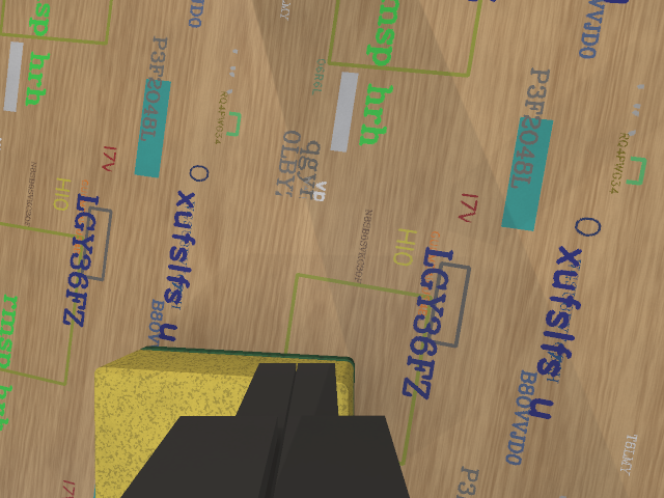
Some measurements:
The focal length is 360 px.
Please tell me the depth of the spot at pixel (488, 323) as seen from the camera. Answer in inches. ~6.7 inches
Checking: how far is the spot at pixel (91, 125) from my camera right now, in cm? ~19.6 centimetres
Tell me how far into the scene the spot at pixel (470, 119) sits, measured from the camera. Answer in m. ~0.169 metres
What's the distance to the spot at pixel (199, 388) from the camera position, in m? ~0.153 metres
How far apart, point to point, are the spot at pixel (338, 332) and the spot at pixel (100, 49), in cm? ~19.5 centimetres
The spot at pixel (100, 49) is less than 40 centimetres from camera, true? yes
